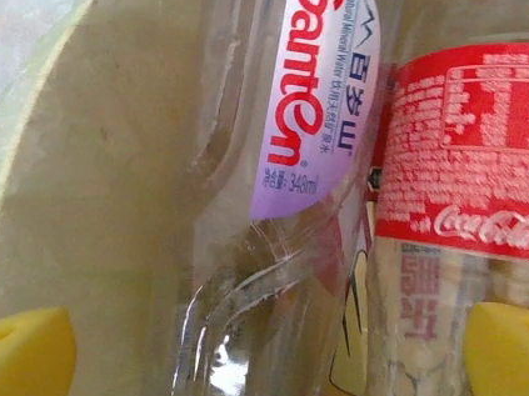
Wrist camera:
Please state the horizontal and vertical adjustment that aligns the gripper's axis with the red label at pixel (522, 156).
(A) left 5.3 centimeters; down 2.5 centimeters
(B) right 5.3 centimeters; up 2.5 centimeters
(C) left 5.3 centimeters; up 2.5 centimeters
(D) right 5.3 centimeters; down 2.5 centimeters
(B)

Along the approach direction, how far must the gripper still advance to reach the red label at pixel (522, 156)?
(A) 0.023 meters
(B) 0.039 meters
(A)

